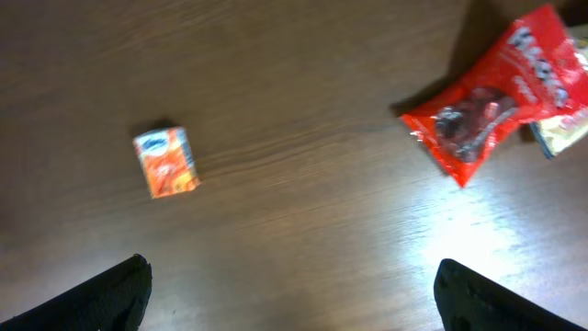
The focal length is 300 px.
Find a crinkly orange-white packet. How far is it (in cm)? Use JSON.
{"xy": [162, 147], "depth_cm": 34.1}
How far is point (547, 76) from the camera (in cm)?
28.6
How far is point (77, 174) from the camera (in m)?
0.375
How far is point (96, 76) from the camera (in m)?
0.346
